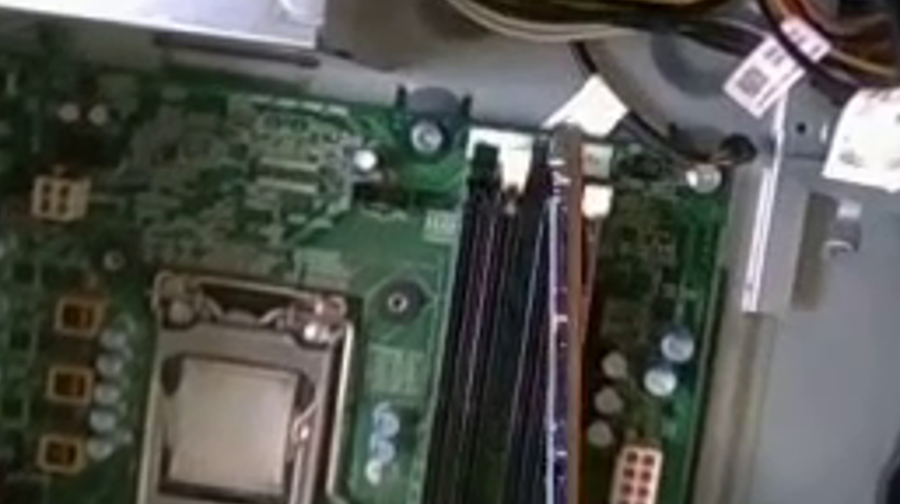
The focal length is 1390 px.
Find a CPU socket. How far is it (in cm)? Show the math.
Location: (250, 358)
Endpoints: (149, 406), (341, 422)
Apparent size = √((341 − 149)² + (422 − 406)²) = 193 px
Real size ≈ 5.0 cm
Depth = focal length × real size ÷ apparent size = 1390 × 5.0 ÷ 193 = 36.0 cm
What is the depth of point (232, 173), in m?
0.359
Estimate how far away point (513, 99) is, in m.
0.365
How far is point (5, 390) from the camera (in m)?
0.365
